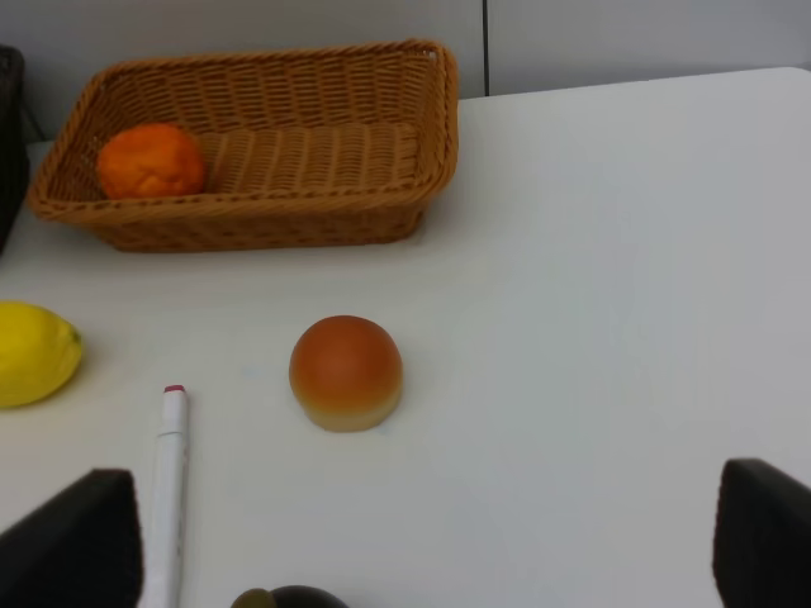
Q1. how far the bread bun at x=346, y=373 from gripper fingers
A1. 29.0 cm

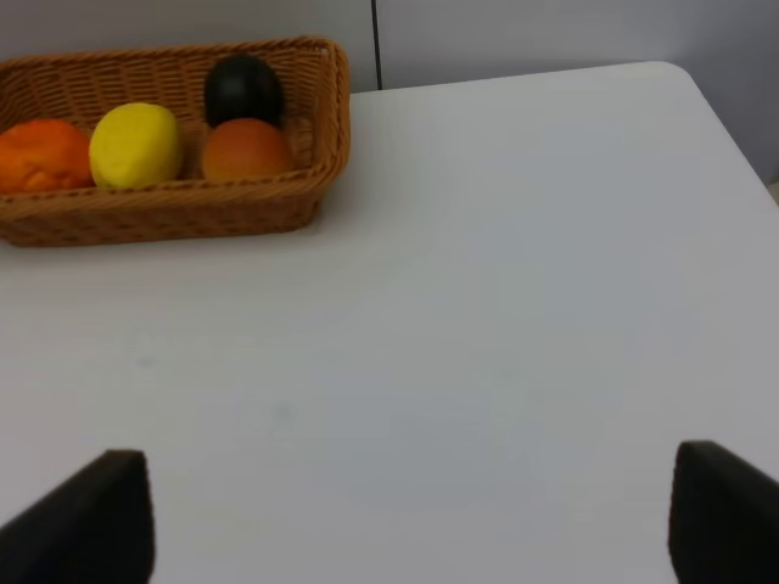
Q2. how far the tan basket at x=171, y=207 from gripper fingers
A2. 40.5 cm

